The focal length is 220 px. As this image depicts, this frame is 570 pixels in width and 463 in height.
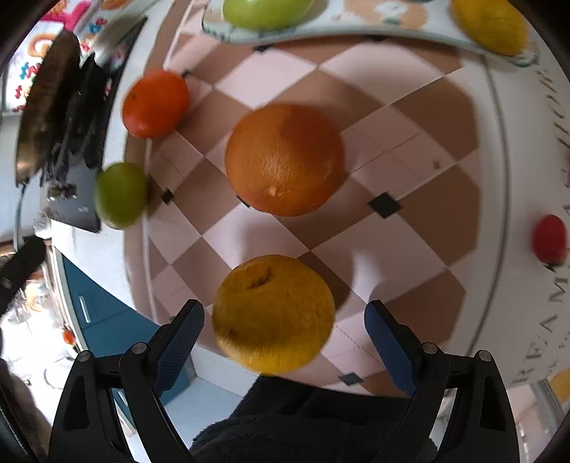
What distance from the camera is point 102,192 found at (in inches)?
5.40

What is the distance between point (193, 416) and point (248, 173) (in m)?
1.631

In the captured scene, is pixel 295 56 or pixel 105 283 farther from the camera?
pixel 105 283

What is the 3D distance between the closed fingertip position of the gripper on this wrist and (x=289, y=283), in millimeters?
43

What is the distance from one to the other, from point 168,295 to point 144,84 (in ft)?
0.623

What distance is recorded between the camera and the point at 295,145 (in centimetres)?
7.5

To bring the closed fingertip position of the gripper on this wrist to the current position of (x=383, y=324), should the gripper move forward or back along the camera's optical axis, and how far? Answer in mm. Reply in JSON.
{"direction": "back", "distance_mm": 42}

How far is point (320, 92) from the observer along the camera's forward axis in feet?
0.367

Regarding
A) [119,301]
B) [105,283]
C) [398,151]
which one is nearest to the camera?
[398,151]

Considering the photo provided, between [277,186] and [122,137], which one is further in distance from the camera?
[122,137]

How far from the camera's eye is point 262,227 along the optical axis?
0.459 feet

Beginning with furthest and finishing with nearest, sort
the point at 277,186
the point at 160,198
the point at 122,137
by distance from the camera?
1. the point at 122,137
2. the point at 160,198
3. the point at 277,186

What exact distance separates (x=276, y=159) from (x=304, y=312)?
0.061 metres

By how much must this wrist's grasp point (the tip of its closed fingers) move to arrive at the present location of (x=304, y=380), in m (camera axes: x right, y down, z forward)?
(0.015, 0.072, 0.018)

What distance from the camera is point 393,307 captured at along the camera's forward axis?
11.6 centimetres

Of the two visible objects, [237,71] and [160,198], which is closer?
[237,71]

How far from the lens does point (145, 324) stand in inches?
39.34

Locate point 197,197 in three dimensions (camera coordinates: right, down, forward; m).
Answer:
(-0.066, -0.034, 0.157)

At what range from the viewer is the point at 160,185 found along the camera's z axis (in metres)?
0.172

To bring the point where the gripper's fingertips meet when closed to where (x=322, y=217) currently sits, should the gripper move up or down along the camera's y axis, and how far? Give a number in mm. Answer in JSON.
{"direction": "up", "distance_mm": 51}

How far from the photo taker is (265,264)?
0.318ft

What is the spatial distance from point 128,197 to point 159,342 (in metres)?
0.134

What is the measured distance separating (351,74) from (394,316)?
0.152 m

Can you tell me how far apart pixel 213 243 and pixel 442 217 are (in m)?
0.152

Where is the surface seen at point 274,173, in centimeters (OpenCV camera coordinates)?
(-0.3, -2.5, 7.9)

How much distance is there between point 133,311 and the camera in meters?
0.921

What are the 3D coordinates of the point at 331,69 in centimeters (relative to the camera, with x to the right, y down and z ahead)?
(3.0, -10.9, 10.6)
